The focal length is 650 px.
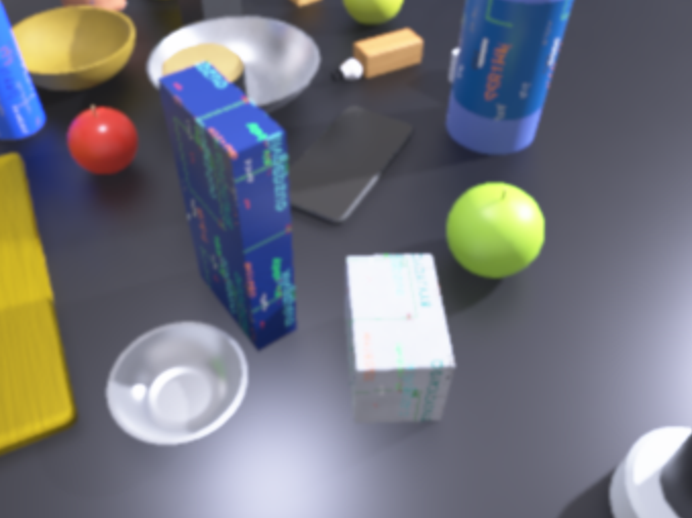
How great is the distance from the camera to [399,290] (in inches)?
16.98

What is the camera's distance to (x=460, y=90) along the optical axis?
607 millimetres

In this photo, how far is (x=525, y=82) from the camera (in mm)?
573

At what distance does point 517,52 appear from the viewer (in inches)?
21.60

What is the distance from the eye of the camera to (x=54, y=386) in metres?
0.44

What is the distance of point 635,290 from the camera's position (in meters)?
0.52
